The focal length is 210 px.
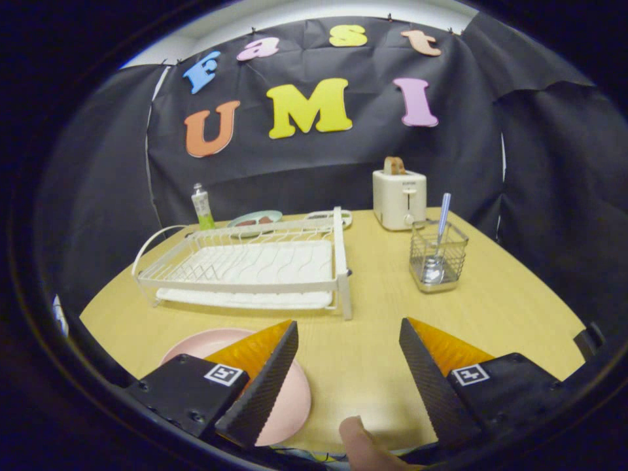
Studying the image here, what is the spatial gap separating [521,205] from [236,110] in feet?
4.410

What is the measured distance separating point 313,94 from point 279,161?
1.203 ft

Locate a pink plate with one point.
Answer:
(283, 408)

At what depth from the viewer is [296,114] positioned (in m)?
0.731

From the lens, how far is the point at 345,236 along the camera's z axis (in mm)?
559

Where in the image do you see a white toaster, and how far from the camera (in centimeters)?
[400,198], 49.3 centimeters

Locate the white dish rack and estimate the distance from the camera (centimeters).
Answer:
(254, 265), 44.0 centimeters

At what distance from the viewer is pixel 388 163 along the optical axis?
0.571 m

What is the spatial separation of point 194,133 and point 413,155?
1.023 metres

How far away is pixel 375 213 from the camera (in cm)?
66.6

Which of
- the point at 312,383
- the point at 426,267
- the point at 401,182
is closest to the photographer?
the point at 312,383

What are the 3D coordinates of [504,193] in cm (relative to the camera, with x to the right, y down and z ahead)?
(87.2, -24.1, 66.5)

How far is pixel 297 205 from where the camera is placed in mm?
865

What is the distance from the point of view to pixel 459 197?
0.743m

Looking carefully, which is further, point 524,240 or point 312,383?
point 524,240

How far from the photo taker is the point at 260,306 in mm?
307

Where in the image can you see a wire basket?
[438, 259]

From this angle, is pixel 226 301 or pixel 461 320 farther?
pixel 226 301

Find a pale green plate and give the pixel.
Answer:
[254,220]

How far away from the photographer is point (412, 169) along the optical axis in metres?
0.746

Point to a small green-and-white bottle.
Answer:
[202, 206]

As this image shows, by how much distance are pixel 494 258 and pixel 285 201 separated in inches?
30.23

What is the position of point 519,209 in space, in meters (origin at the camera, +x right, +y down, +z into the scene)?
(0.867, -0.146, 0.572)
